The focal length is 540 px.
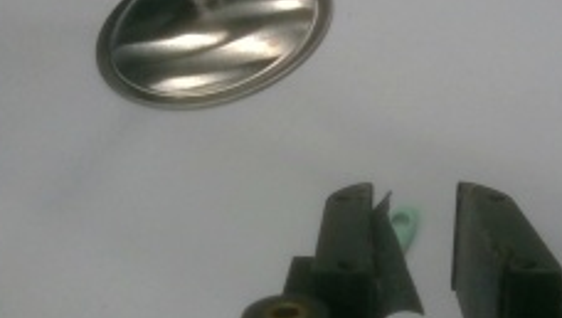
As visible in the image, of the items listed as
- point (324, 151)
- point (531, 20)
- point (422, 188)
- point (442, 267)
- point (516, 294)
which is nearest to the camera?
point (516, 294)

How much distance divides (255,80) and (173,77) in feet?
0.158

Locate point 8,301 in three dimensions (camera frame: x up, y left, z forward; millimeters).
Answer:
(-65, 120, 257)

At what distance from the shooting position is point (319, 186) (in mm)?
255

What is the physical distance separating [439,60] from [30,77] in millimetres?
246

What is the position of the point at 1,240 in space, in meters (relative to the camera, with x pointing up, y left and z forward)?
(-0.040, 0.134, 0.280)

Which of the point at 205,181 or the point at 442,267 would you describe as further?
the point at 205,181

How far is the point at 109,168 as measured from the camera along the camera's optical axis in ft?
0.962

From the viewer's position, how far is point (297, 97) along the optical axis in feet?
0.967

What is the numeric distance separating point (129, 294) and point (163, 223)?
0.037 meters

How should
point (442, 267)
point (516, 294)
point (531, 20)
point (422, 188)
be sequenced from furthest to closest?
point (531, 20) > point (422, 188) > point (442, 267) > point (516, 294)

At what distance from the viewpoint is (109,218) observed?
0.273 m

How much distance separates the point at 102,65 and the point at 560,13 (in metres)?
0.271

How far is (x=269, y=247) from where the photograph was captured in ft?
0.792

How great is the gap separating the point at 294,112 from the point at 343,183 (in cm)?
5.6

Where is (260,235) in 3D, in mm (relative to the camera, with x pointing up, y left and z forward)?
(-35, 9, 246)

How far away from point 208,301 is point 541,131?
0.568 feet

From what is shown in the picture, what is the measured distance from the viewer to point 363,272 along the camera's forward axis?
7.3cm

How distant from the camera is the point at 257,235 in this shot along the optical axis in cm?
24.7

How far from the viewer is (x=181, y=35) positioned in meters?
0.336

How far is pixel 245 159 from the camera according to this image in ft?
0.908

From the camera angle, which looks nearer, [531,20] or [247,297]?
[247,297]
